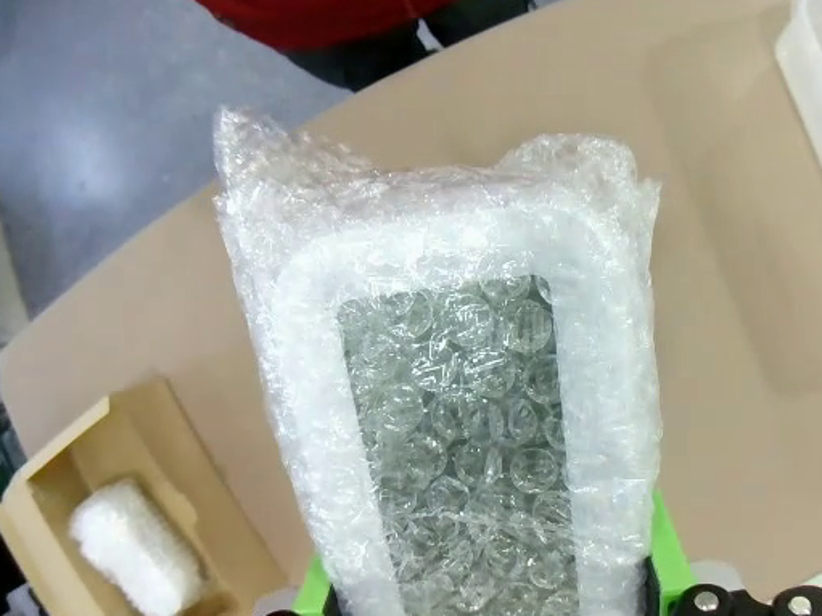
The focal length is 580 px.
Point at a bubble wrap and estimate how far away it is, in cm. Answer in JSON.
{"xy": [449, 319], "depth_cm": 10.1}
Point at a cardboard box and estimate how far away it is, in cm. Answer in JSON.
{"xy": [135, 433], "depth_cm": 43.7}
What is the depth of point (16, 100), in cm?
137.6
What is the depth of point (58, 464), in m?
0.509
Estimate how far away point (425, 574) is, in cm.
11.5
